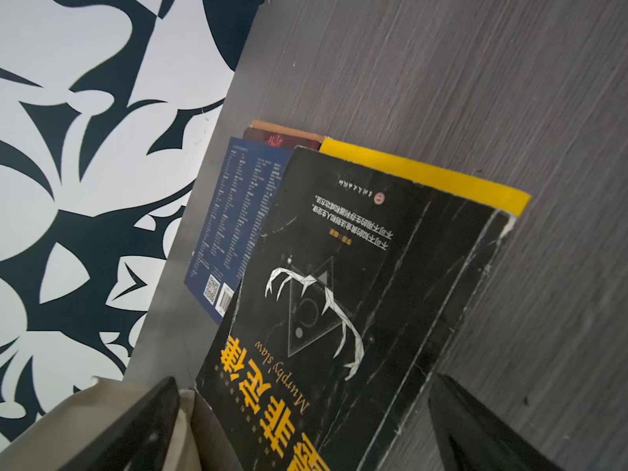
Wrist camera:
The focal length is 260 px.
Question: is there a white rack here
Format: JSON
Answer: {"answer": false}

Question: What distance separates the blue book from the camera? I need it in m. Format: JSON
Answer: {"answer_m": 0.286}

